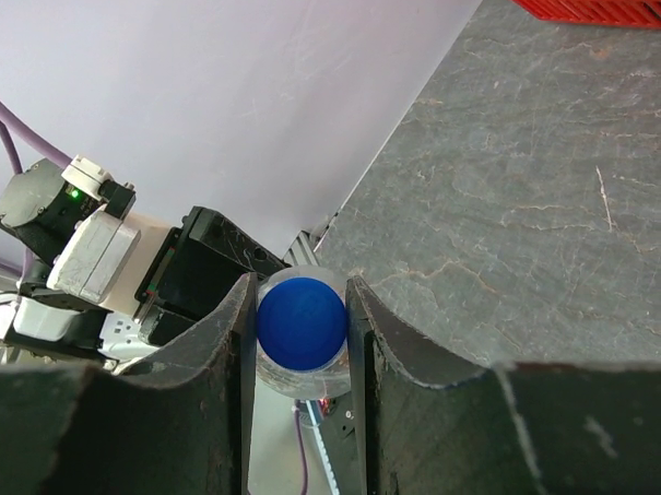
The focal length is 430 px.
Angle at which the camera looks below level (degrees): 31
